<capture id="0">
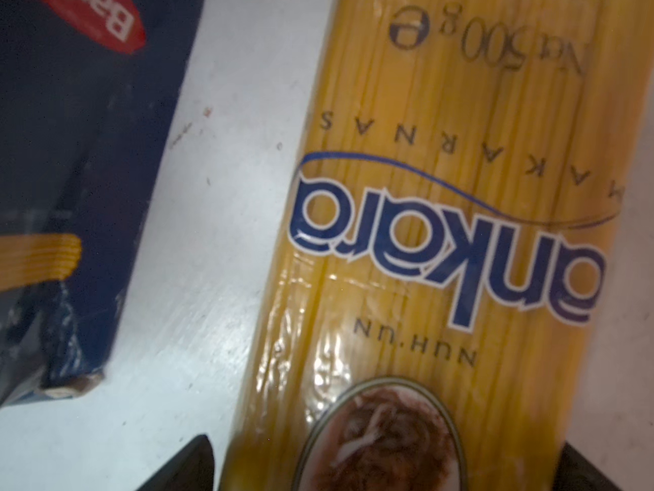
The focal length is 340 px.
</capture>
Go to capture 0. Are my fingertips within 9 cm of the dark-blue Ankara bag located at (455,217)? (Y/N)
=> Y
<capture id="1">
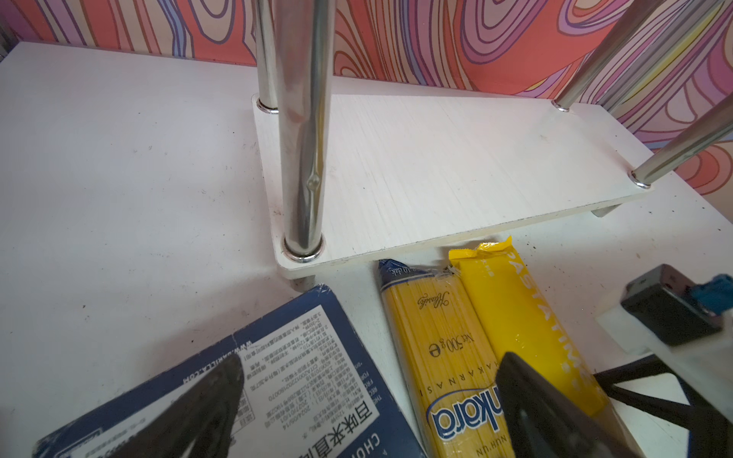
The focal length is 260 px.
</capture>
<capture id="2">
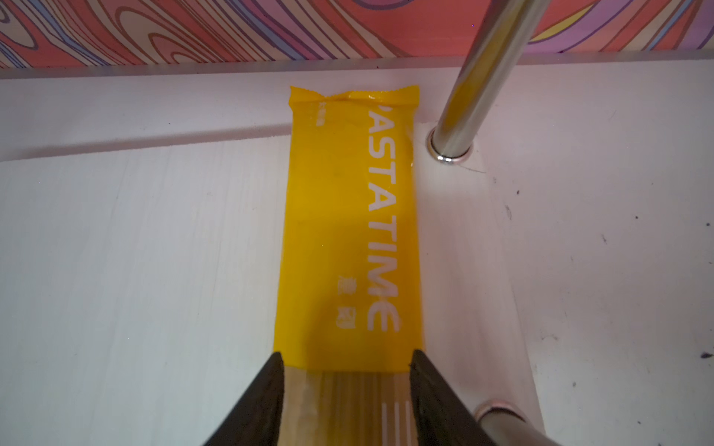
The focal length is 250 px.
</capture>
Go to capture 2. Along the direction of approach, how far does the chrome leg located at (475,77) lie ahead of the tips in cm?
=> 8.5 cm
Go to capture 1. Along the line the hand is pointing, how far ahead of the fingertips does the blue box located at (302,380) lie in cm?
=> 2.5 cm
